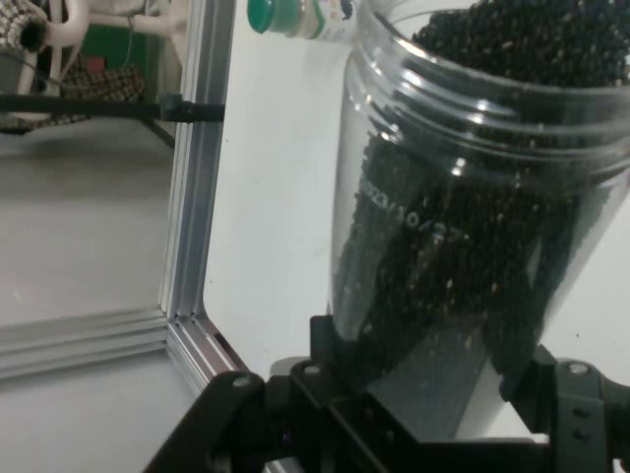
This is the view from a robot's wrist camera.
Seen from the camera, which is farther off, pixel x=50, y=422 or pixel x=18, y=39? -> pixel x=18, y=39
Does the camera see pixel x=151, y=242 from a shorter distance than pixel x=18, y=396? True or false? -> False
From the viewpoint of this shot, is pixel x=84, y=258 under 90in away? True or false? -> True
please estimate depth for pixel x=193, y=217
Measure in inches. Number only. -> 38.9
Checking: how far is pixel x=528, y=366 from my camera right now, in inches? Number only. -> 6.0
How far is pixel x=151, y=242 to pixel x=84, y=258, in inches? Number only. -> 7.1
